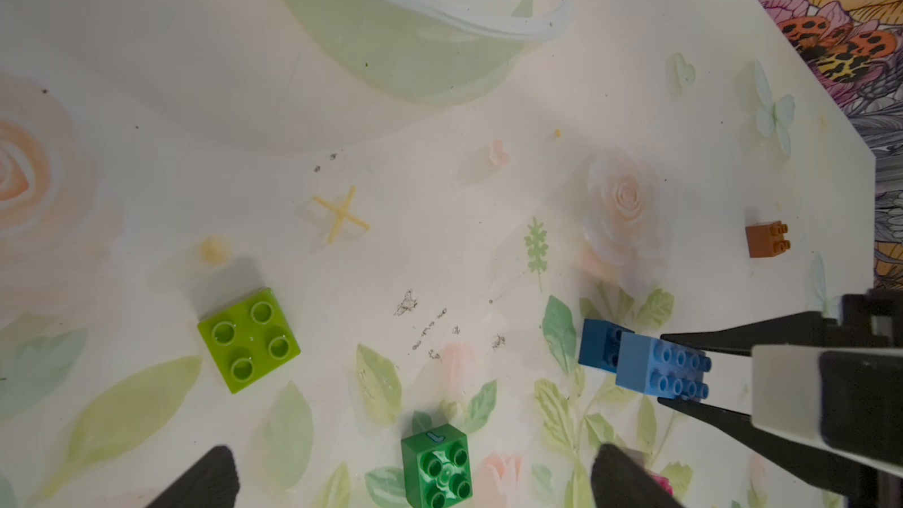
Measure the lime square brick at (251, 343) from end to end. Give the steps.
True span ~ 3.2 cm
Opposite edges: (232, 304), (267, 373)
Apparent span = sqrt((267 - 232)**2 + (373 - 304)**2) = 77 px
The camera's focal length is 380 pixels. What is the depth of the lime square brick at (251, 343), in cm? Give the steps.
Distance = focal length * true span / apparent span = 380 * 3.2 / 77 = 15.8 cm
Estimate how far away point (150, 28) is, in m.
0.172
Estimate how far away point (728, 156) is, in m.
0.405
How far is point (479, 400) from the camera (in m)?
0.238
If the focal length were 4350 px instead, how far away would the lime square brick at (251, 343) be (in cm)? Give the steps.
Distance = focal length * true span / apparent span = 4350 * 3.2 / 77 = 180.8 cm
